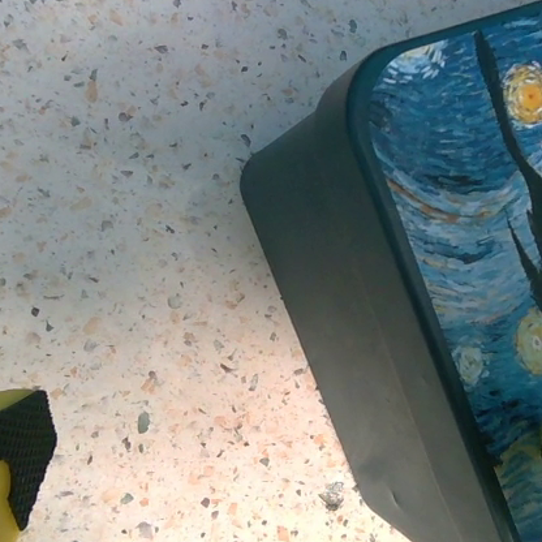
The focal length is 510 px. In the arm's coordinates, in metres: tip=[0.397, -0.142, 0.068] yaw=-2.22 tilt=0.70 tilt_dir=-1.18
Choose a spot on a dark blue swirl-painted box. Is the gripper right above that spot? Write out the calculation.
Dark blue swirl-painted box: at (476, 220)
Going straight down, the gripper lands at: (213, 372)
Gap right in the image ≈ 0.029 m
Gap up in the image ≈ 0.036 m
Image right, in the arm's axes = (cos(yaw), sin(yaw)) = (cos(-2.22), sin(-2.22)) = (-0.605, -0.797)
Image up, in the arm's axes = (-sin(yaw), cos(yaw)) = (0.797, -0.605)
Move = gap right · image right + gap up · image up = 0.029 · (-0.605, -0.797) + 0.036 · (0.797, -0.605) = (0.011, -0.045) m
Target = tip + move = (0.397, -0.142) + (0.011, -0.045) = (0.408, -0.187) m
Length of the move = √(0.011² + (-0.045)²) = 0.046 m
Lined up (within 0.02 m)? 0.046 ≥ 0.02, so no
